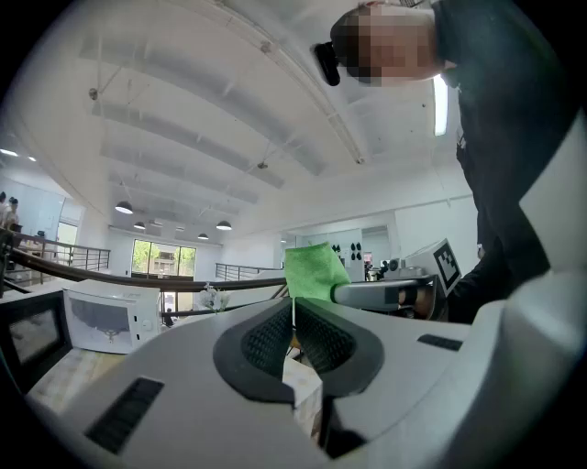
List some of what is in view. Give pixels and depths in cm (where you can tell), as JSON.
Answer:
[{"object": "white microwave", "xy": [111, 316]}, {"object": "green cloth", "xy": [312, 270], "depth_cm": 15.6}]

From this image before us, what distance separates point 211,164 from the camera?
3.270 m

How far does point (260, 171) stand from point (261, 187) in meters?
0.716

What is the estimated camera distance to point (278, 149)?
286.5 centimetres

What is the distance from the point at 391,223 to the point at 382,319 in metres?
4.775

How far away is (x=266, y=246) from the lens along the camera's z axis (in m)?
4.984

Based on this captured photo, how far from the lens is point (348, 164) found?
3.176 meters

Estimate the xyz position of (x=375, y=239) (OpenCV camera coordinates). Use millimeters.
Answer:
(2927, 260, 4432)

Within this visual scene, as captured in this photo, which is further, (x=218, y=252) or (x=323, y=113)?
(x=218, y=252)

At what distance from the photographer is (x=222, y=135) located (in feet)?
8.198

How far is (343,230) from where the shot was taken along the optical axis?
4.846 metres

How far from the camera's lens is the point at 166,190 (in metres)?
3.747

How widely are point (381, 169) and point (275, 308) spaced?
356.0 cm

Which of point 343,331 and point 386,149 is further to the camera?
point 386,149

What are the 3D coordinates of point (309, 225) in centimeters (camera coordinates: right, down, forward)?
(48.0, -17.4, 374.8)

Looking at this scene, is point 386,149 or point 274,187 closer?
point 386,149

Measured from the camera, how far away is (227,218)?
599.0cm

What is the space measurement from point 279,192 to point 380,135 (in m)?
3.242
